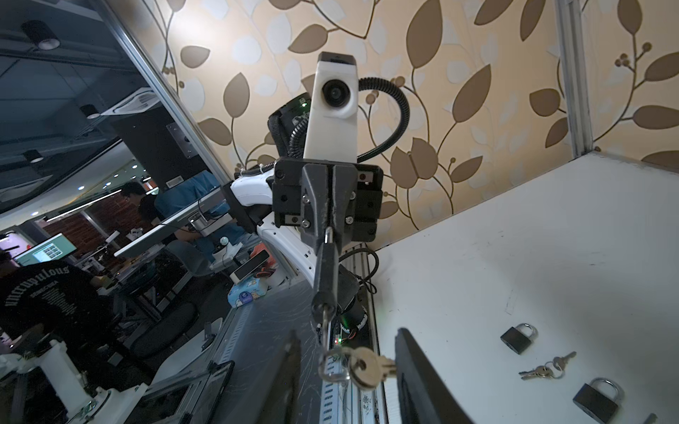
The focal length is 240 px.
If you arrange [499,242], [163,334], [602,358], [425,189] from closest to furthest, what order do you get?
[602,358]
[499,242]
[425,189]
[163,334]

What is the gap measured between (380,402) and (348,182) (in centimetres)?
41.0

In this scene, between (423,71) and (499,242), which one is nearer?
(499,242)

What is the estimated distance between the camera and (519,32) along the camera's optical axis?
63.4 centimetres

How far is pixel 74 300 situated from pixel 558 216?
10.048ft

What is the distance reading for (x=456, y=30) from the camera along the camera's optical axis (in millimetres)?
629

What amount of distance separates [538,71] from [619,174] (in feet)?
1.058

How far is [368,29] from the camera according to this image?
2.060 ft

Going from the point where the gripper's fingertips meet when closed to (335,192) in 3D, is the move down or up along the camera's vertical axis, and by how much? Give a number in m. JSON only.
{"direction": "up", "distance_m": 0.060}

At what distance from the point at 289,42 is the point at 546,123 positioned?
78.4 centimetres

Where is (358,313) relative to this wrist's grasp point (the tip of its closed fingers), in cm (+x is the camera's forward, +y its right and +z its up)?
(46.7, 2.6, -18.8)

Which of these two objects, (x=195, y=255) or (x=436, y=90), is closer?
(x=436, y=90)

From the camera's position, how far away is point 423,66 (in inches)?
25.98

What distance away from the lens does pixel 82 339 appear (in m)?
1.887

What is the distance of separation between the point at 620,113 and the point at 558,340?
59.4 centimetres

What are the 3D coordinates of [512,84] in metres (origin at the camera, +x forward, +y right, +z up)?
(0.680, 0.468, 0.324)

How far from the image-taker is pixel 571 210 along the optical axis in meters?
0.556

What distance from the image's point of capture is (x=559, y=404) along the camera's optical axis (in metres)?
0.315

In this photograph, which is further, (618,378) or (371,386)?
(618,378)

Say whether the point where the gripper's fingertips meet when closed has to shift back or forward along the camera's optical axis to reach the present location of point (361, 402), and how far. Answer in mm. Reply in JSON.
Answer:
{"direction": "back", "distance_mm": 34}

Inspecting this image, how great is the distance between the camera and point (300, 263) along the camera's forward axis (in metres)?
0.516

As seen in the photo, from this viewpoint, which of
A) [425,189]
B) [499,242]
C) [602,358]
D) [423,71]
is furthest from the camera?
[425,189]

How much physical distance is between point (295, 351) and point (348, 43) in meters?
0.724

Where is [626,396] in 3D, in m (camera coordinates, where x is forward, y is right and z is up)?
(0.293, 0.343, -0.221)

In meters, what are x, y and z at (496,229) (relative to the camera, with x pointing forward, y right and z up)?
(0.619, 0.385, -0.057)

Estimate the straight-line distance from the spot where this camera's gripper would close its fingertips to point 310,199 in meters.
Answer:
0.103

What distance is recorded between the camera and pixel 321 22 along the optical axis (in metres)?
0.622
